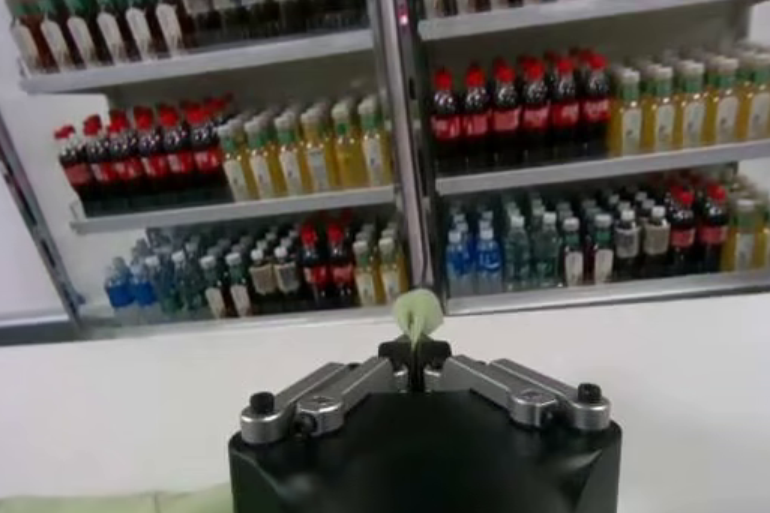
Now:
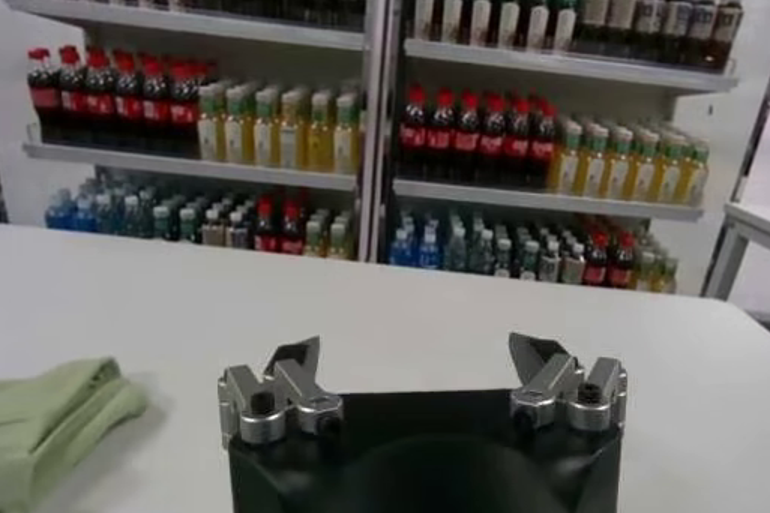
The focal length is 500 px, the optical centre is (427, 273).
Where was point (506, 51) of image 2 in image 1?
[534, 6]
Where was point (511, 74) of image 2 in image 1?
[543, 31]
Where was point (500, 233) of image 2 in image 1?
[564, 212]
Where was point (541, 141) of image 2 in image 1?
[593, 100]
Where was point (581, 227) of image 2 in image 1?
[657, 184]
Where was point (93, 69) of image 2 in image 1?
[115, 135]
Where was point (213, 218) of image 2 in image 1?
[259, 258]
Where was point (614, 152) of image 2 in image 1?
[684, 92]
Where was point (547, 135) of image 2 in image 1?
[599, 92]
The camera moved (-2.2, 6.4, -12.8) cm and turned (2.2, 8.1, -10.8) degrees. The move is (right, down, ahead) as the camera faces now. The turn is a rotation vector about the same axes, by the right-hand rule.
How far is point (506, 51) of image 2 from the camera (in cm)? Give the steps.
Match in image 1: (534, 6)
Lens distortion: small
With the camera's turn undone = (534, 6) rotated by (-2.2, -8.1, 10.8) degrees = (505, 54)
Parallax in y = 54 − 51 = 3 px, too small to triangulate
Estimated depth ≈ 127.2 cm
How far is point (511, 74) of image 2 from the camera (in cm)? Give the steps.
Match in image 1: (543, 31)
Lens distortion: small
With the camera's turn undone = (543, 31) rotated by (-2.2, -8.1, 10.8) degrees = (509, 79)
Parallax in y = 79 − 74 = 5 px, too small to triangulate
Estimated depth ≈ 151.7 cm
